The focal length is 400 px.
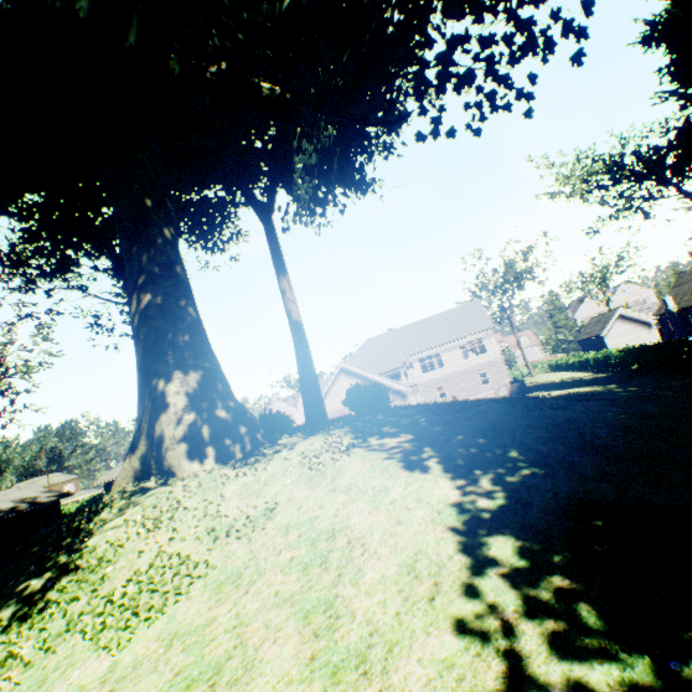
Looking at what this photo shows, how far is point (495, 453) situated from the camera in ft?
24.7

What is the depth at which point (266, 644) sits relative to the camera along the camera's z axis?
4.19 m

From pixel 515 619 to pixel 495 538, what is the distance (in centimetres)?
148

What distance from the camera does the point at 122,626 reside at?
17.0ft

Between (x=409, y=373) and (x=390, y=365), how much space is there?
334 inches

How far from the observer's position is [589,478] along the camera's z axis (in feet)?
20.1

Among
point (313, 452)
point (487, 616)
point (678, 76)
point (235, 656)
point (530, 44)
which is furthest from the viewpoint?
point (678, 76)

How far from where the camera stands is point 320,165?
14241 mm

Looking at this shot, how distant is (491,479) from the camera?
6.65m

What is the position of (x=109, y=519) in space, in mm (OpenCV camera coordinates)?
(-5384, 3946, 9122)

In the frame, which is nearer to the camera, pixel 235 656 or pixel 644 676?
pixel 644 676

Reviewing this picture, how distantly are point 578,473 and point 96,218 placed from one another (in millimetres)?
23554

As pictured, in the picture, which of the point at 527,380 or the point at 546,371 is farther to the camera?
the point at 546,371

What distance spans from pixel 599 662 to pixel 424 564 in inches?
82.5

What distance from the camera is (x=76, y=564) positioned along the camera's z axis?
7413 millimetres

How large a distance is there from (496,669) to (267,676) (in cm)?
207

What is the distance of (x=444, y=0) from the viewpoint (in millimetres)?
10463

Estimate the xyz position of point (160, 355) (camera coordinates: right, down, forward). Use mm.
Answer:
(-5035, 255, 10789)

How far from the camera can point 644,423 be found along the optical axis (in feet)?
26.8

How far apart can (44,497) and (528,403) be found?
4114 centimetres

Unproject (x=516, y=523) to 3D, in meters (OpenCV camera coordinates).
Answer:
(2.27, 2.37, 5.33)

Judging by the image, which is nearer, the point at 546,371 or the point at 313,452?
the point at 313,452

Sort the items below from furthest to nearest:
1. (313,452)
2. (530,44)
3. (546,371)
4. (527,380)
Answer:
(546,371)
(527,380)
(530,44)
(313,452)
